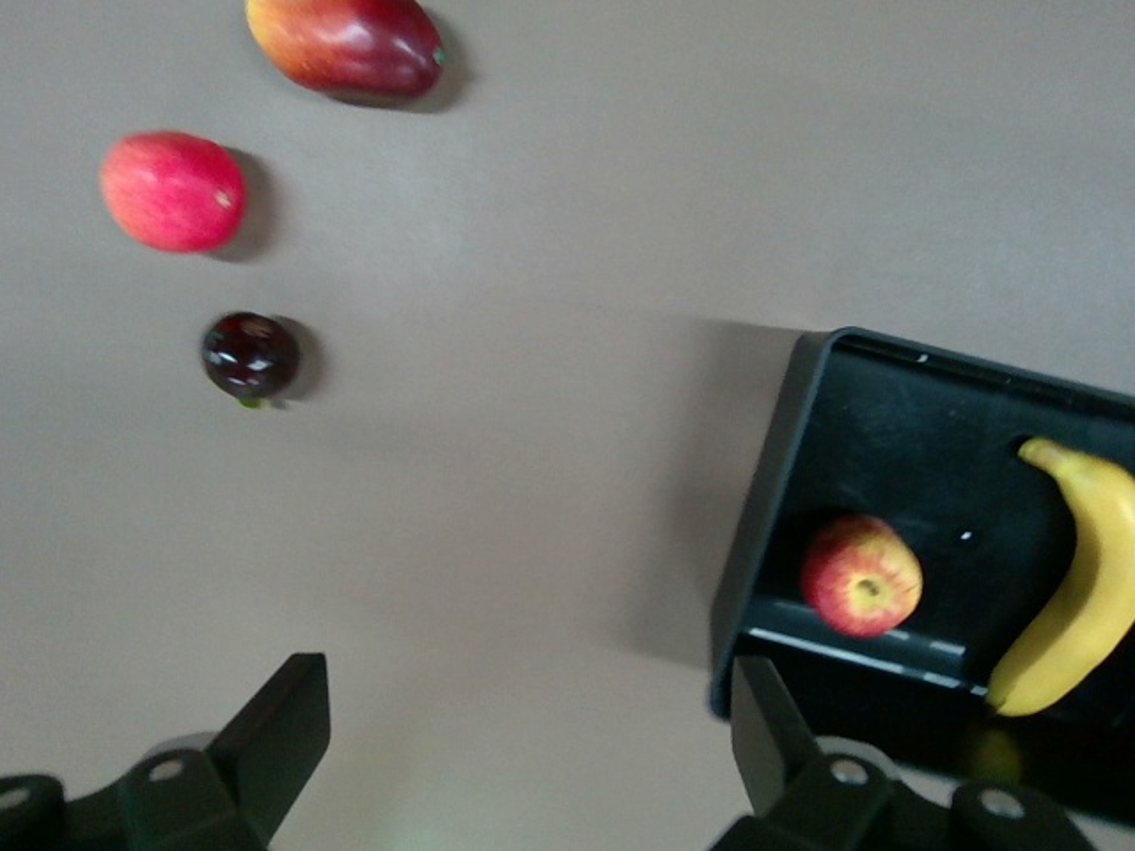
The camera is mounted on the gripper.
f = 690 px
the banana distance to camera (cm) = 43
grip width for the small dark round fruit (cm) = 6
estimated width of the apple at (x=861, y=575) (cm) = 7
spatial distance the small dark round fruit at (x=250, y=355) to the apple at (x=861, y=575) (cm) = 41
